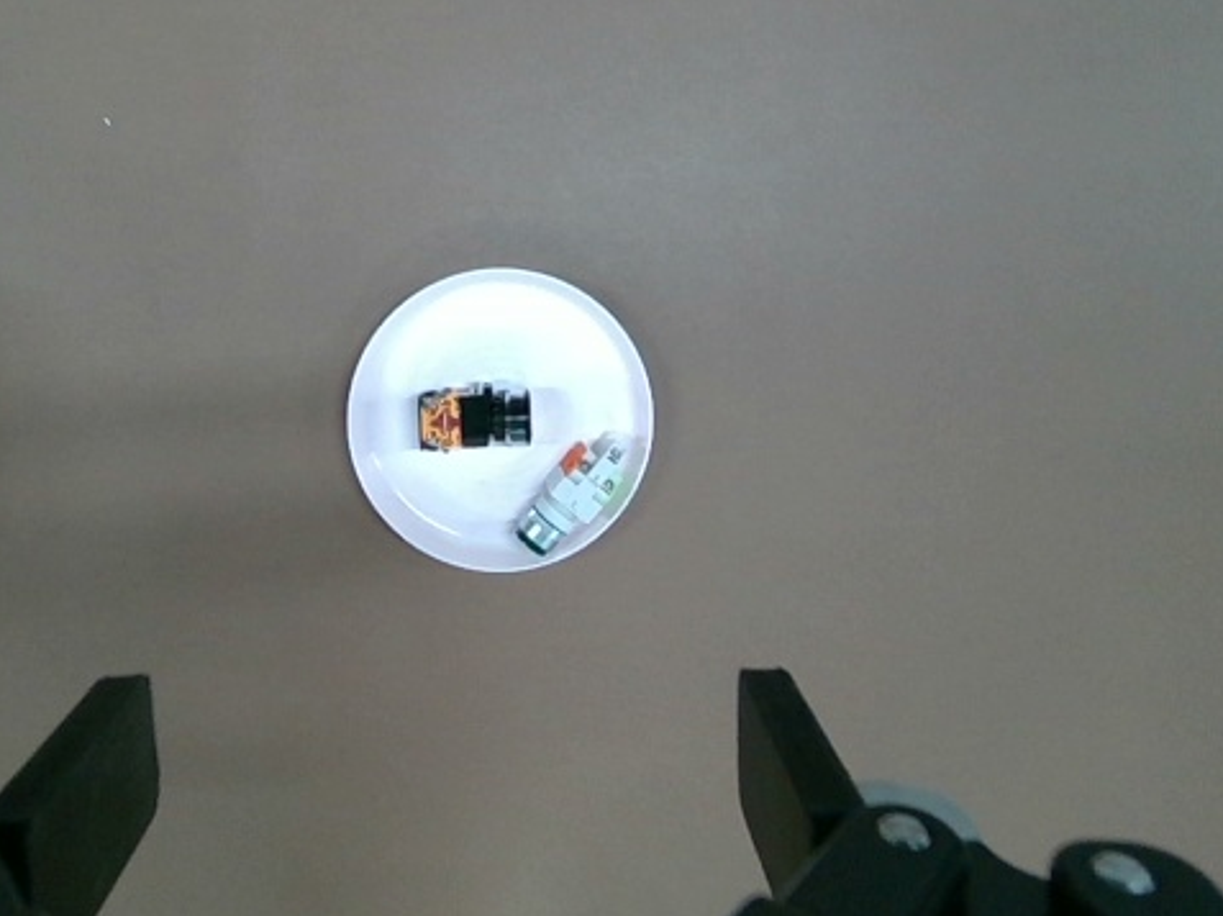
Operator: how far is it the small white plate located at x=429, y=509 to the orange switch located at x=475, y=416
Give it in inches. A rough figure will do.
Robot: 3
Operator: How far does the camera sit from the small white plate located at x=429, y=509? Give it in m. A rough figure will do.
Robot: 0.61
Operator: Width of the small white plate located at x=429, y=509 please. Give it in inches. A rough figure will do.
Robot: 7
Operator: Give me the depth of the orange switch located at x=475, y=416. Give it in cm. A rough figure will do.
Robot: 58
